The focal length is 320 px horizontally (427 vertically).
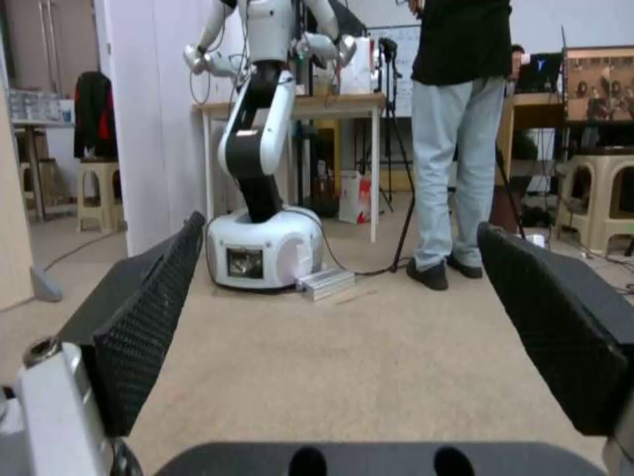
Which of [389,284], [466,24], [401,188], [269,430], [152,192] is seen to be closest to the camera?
[269,430]

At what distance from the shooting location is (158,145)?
2.14m

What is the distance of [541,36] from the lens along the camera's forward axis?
12.910 feet

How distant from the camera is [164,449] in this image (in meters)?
0.68

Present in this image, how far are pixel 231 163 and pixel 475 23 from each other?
1.05m

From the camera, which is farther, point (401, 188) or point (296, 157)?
point (401, 188)

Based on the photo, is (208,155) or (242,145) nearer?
(242,145)

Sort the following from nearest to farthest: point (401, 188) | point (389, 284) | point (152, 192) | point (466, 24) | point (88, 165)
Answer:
point (466, 24), point (389, 284), point (152, 192), point (88, 165), point (401, 188)

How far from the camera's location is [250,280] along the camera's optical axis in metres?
1.41

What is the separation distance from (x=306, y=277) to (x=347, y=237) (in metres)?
0.89

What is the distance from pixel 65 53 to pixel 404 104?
4.58 meters

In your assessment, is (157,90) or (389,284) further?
(157,90)

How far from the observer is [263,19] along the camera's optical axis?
59.87 inches

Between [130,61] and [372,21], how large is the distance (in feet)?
10.25

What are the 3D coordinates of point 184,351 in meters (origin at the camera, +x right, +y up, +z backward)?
(-0.423, -0.272, -1.033)

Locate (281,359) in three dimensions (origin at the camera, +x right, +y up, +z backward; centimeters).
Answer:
(-10.6, -27.4, -97.5)

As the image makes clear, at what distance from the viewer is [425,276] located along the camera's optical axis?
144.1cm

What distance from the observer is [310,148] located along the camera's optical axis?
12.065ft

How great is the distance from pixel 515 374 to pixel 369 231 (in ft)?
5.22

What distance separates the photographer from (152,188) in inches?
83.18

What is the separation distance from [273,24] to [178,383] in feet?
4.12

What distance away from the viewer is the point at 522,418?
0.73 meters

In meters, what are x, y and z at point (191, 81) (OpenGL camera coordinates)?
(-0.925, 0.869, -2.388)
